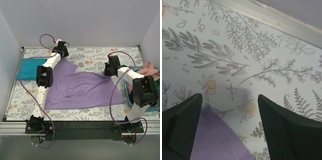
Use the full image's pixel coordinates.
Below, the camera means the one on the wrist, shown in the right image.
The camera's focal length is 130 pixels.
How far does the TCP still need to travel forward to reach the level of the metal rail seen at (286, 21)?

9.0cm or so.

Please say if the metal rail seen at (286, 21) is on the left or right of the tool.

Pretty sure it's right.

